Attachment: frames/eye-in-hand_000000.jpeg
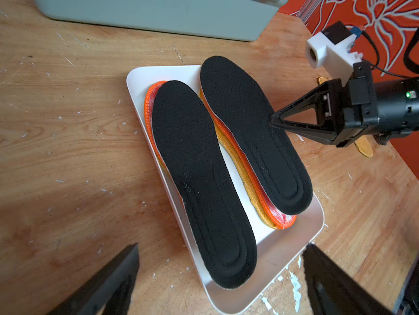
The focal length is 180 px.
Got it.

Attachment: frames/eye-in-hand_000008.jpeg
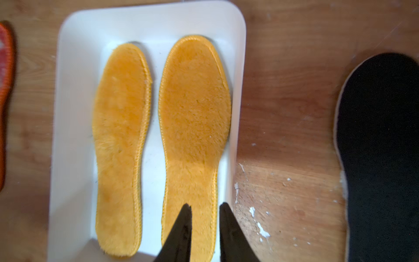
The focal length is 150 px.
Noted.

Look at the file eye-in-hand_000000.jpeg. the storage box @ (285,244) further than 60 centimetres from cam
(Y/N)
N.
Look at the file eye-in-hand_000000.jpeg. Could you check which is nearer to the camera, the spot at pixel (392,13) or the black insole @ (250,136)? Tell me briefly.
The black insole @ (250,136).
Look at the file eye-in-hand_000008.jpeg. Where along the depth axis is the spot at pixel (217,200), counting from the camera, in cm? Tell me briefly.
15.8 centimetres or so.
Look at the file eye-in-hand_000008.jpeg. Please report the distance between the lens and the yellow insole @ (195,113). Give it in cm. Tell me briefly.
Close to 15.5 centimetres.
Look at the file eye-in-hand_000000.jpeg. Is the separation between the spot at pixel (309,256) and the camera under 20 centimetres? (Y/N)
Y.
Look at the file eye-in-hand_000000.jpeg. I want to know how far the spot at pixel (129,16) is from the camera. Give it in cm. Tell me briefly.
26.7 centimetres or so.
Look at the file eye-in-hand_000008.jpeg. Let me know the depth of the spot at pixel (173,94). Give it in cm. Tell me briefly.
Maybe 16.0 centimetres.
